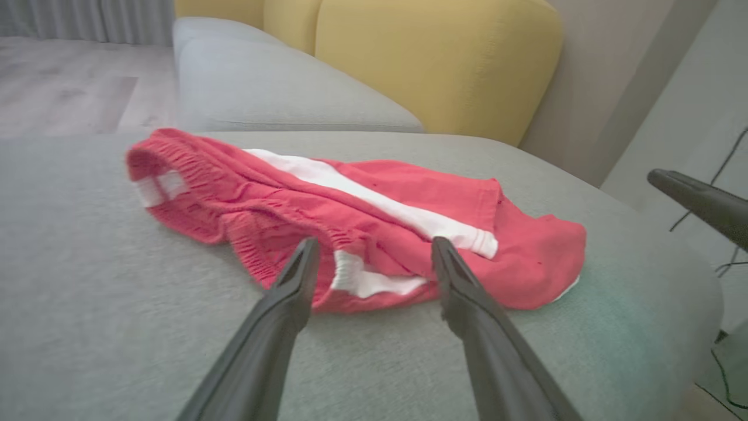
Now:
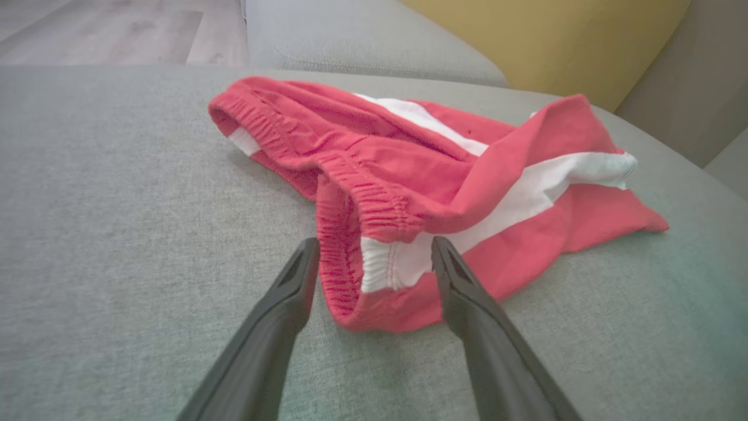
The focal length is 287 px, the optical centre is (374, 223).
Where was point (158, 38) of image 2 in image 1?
[88, 104]
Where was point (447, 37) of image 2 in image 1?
[368, 93]
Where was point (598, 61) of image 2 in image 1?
[494, 105]
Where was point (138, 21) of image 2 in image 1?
[67, 89]
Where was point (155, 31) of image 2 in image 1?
[85, 97]
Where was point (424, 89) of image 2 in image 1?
[334, 140]
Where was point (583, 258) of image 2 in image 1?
hidden
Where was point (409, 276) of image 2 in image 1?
hidden
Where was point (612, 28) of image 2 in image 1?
[500, 78]
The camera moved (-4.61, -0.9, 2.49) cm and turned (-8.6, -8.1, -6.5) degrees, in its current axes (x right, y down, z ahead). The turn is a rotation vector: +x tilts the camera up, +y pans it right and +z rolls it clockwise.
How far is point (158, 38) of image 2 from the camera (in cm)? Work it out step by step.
In image 1: (88, 104)
Lens distortion: too large to triangulate
Depth ≈ 130.2 cm
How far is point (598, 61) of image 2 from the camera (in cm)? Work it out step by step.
In image 1: (494, 105)
Lens distortion: too large to triangulate
Depth ≈ 60.1 cm
